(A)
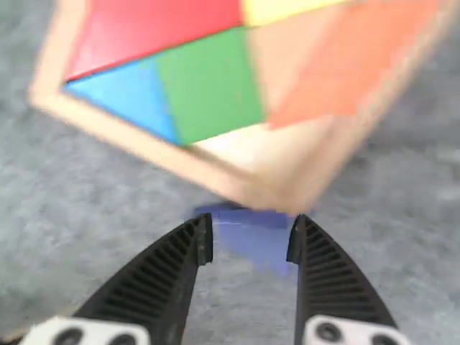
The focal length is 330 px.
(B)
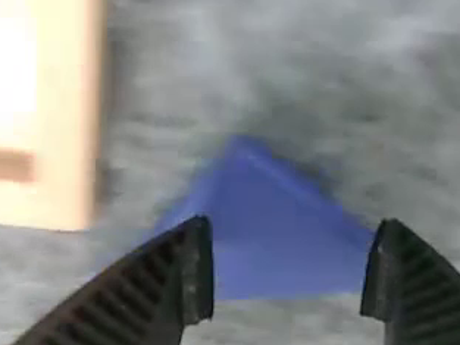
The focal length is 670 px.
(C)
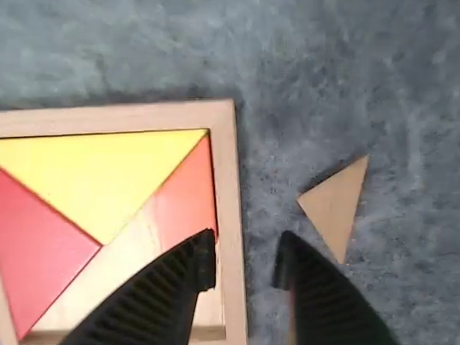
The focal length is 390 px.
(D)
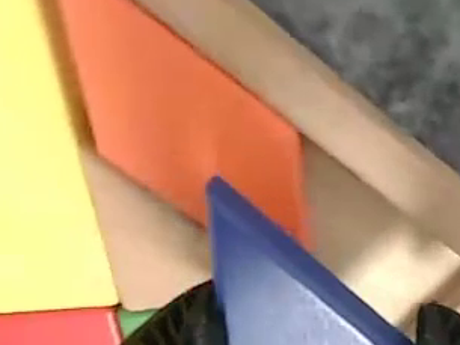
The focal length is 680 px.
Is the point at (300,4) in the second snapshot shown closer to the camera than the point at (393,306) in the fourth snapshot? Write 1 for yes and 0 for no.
1
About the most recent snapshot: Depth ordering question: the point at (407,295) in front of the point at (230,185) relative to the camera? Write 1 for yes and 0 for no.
0
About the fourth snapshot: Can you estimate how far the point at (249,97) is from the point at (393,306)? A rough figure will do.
approx. 2 inches
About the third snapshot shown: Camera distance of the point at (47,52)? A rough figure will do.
approx. 7 inches
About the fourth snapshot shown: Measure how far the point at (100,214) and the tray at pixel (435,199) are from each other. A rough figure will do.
approx. 3 inches
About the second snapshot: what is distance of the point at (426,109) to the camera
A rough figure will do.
approx. 5 inches
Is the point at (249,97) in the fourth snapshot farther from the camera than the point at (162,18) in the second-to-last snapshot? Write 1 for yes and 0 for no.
0
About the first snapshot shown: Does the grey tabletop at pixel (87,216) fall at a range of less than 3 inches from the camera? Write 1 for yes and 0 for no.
0
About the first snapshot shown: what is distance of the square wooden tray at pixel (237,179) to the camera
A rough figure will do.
approx. 6 inches
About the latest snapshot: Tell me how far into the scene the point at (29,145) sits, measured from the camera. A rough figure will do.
approx. 6 inches
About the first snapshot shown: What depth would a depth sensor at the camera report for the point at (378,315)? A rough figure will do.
approx. 3 inches
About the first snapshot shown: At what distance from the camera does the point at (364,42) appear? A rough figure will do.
approx. 5 inches
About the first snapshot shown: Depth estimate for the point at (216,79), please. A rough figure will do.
approx. 5 inches
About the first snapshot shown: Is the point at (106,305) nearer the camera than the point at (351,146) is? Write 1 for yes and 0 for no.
1
